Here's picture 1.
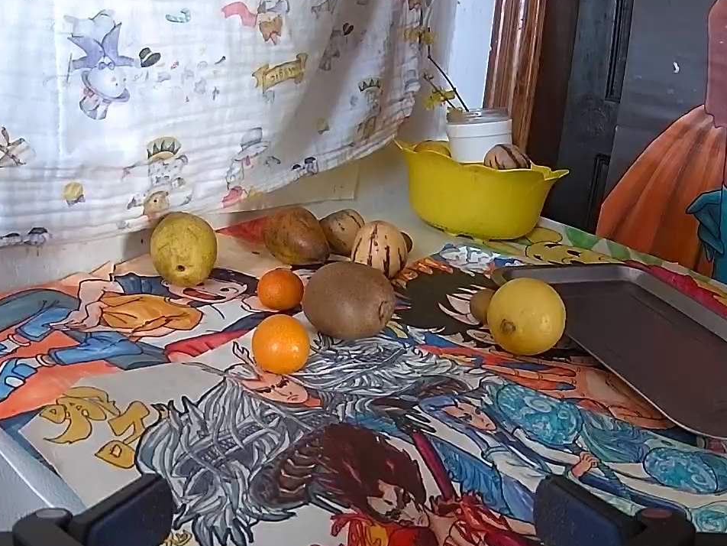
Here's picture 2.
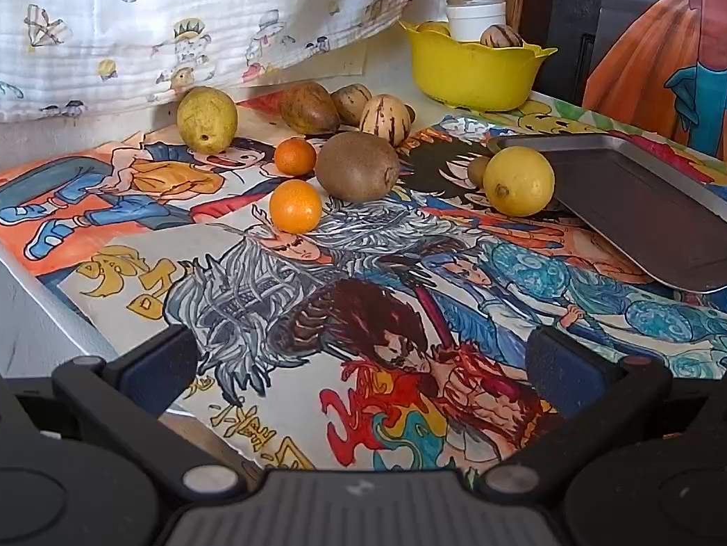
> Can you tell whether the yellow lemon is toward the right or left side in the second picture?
right
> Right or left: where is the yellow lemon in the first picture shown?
right
